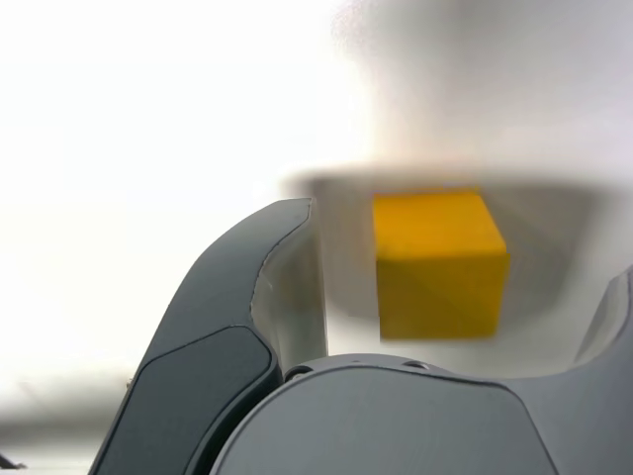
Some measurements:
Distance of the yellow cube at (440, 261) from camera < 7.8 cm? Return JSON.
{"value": false}
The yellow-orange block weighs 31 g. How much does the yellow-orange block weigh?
The yellow-orange block weighs 31 g.
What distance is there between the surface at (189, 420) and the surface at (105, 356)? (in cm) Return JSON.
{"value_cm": 20.9}
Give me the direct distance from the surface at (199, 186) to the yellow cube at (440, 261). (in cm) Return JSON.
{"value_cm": 9.9}
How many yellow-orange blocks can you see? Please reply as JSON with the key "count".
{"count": 1}
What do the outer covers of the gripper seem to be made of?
They seem to be made of smooth, matte plastic.
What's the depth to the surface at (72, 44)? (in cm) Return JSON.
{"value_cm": 13.1}
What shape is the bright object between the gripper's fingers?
Like a cube
